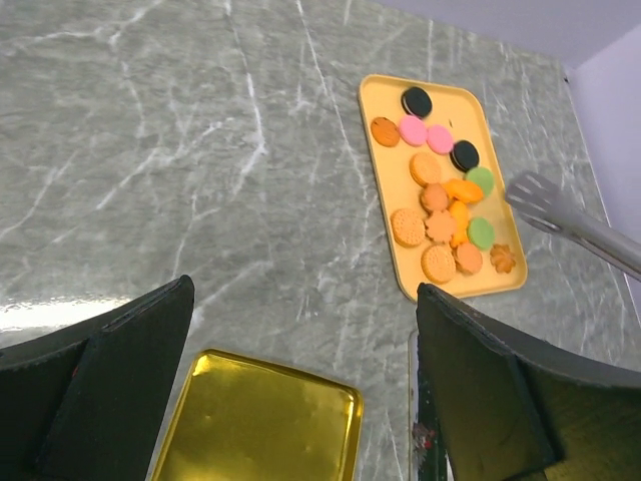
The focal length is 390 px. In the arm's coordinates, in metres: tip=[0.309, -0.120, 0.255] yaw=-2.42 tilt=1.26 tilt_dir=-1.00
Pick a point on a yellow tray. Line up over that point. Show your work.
Yellow tray: at (252, 420)
Going straight down, the gripper lands at: (199, 342)
Gap right in the image ≈ 0.055 m
Gap up in the image ≈ -0.067 m
Image right, in the arm's axes = (cos(yaw), sin(yaw)) = (cos(-2.42), sin(-2.42)) = (-0.751, -0.661)
Image up, in the arm's axes = (-sin(yaw), cos(yaw)) = (0.661, -0.751)
Move = gap right × image right + gap up × image up = 0.055 × (-0.751, -0.661) + (-0.067) × (0.661, -0.751) = (-0.086, 0.014) m
Target = tip + move = (0.309, -0.120) + (-0.086, 0.014) = (0.223, -0.106) m
Distance to move = √((-0.086)² + 0.014²) = 0.087 m
Lined up to begin with (within 0.02 m)? 0.087 ≥ 0.02, so no
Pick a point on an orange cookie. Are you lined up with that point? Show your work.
Orange cookie: at (437, 260)
Going straight down, the gripper lands at: (199, 342)
Gap right in the image ≈ 0.269 m
Gap up in the image ≈ 0.111 m
Image right, in the arm's axes = (cos(yaw), sin(yaw)) = (cos(-2.42), sin(-2.42)) = (-0.751, -0.661)
Image up, in the arm's axes = (-sin(yaw), cos(yaw)) = (0.661, -0.751)
Move = gap right × image right + gap up × image up = 0.269 × (-0.751, -0.661) + 0.111 × (0.661, -0.751) = (-0.129, -0.261) m
Target = tip + move = (0.309, -0.120) + (-0.129, -0.261) = (0.180, -0.381) m
Distance to move = √((-0.129)² + (-0.261)²) = 0.291 m
Lined up (within 0.02 m)? 0.291 ≥ 0.02, so no
